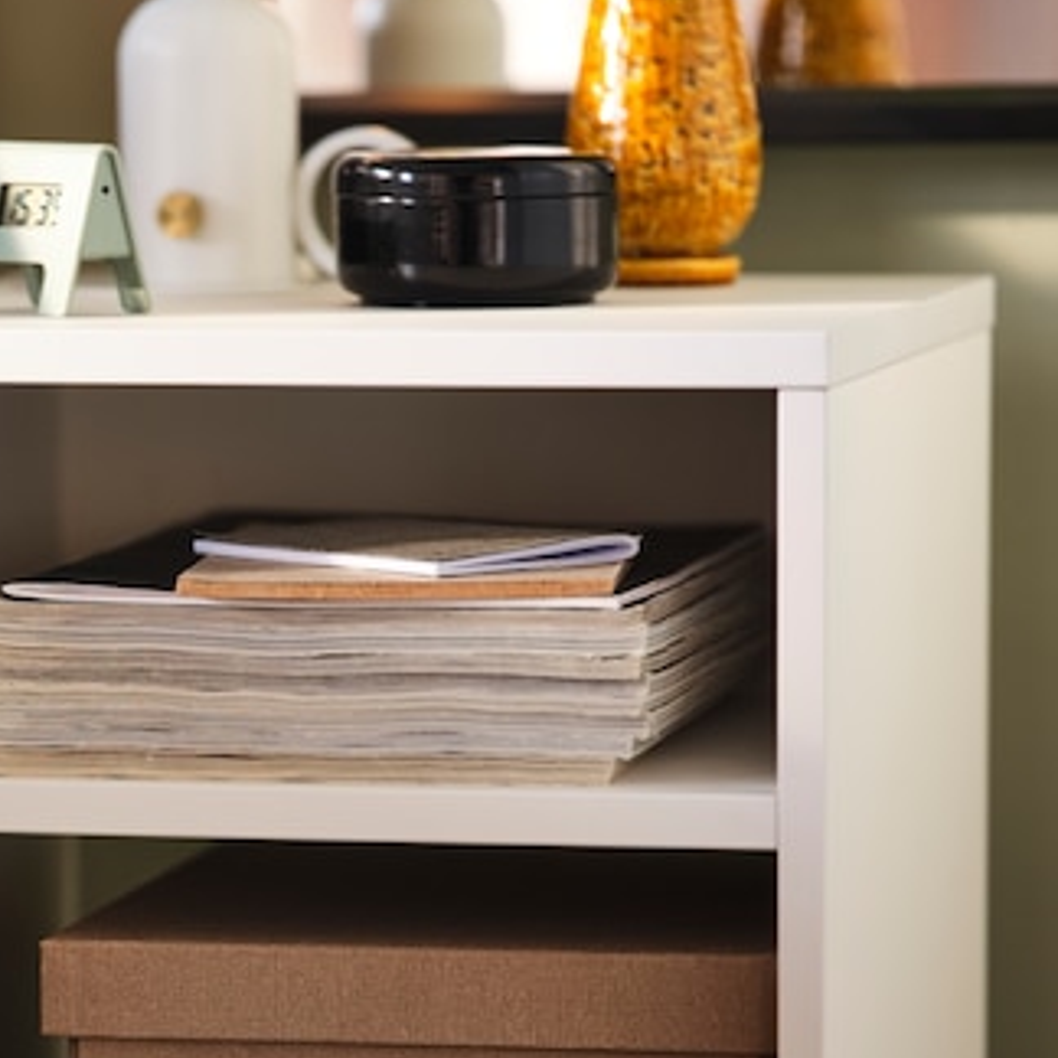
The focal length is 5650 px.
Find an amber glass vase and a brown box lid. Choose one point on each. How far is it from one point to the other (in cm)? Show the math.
Amber glass vase: pixel (671, 89), depth ≈ 223.6 cm
Brown box lid: pixel (429, 948), depth ≈ 206.4 cm
Difference across the image ≈ 35.2 cm
Depth difference = 223.6 − 206.4 = 17.2 cm
Total distance = √(difference across the image² + depth difference²) = √(35.2² + 17.2²) = 39.2 cm
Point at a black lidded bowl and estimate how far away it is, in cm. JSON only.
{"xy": [475, 226], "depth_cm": 210.5}
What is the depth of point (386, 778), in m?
2.059
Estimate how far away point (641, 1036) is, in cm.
204.1
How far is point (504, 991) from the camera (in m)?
2.050
